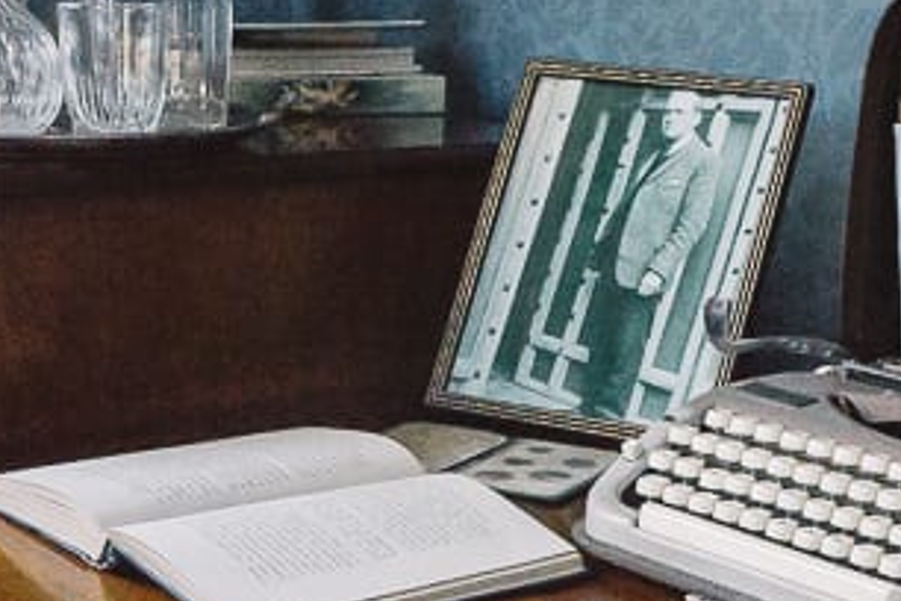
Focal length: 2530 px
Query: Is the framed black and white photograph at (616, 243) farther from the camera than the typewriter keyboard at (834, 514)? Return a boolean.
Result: true
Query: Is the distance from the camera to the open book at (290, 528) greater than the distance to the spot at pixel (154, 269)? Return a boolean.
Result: false
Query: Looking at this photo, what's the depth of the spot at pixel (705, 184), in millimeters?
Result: about 1565 mm
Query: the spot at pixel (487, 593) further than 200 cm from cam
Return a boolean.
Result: false
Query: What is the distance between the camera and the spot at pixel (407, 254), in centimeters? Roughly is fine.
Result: about 171 cm
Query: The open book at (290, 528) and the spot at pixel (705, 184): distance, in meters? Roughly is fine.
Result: about 0.38 m
